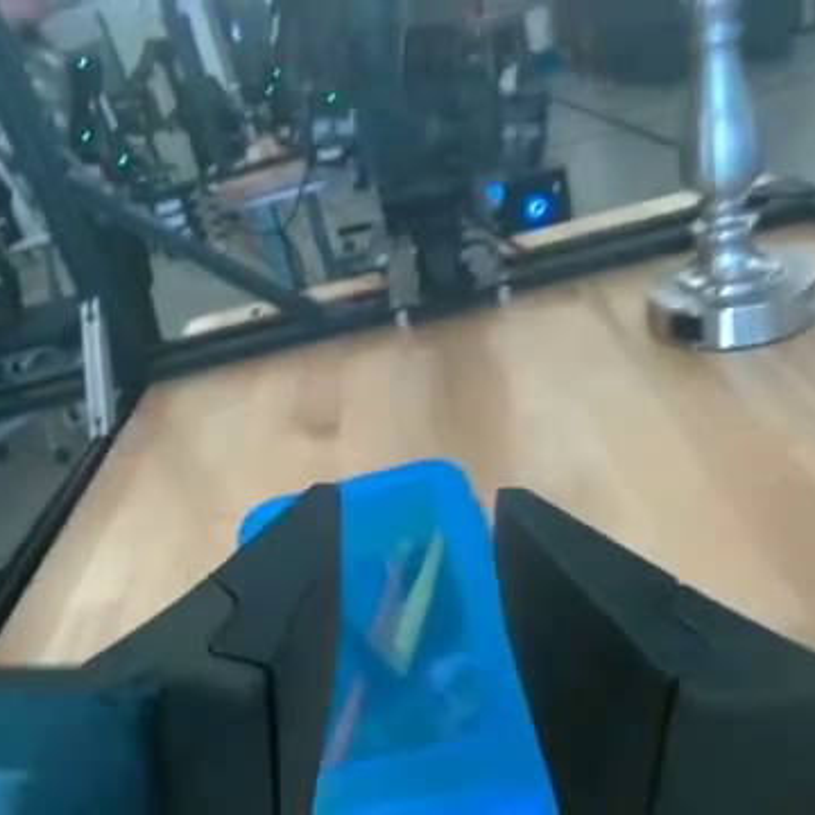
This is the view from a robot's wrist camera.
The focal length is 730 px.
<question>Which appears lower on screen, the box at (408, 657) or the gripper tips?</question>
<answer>the box at (408, 657)</answer>
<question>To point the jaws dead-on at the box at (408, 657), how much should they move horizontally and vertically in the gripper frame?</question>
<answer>0.016 metres to the right; 0.180 metres down</answer>
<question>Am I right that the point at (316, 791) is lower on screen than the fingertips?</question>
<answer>yes</answer>
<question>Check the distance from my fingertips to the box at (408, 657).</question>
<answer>about 0.262 metres</answer>
